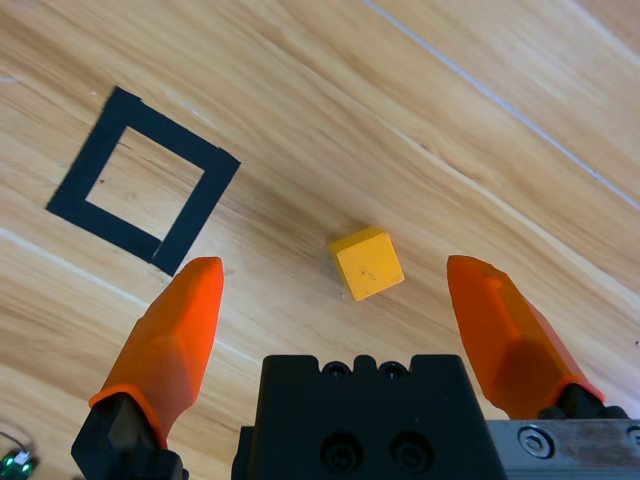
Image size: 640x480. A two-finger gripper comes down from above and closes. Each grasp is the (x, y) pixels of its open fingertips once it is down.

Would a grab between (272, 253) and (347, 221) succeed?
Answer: No

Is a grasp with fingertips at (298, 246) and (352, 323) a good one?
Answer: No

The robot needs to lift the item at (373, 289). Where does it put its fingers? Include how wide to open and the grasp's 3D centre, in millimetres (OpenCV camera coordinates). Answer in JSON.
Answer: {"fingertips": [[324, 275], [396, 243]], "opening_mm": 63, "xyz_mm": [32, 9, 310]}

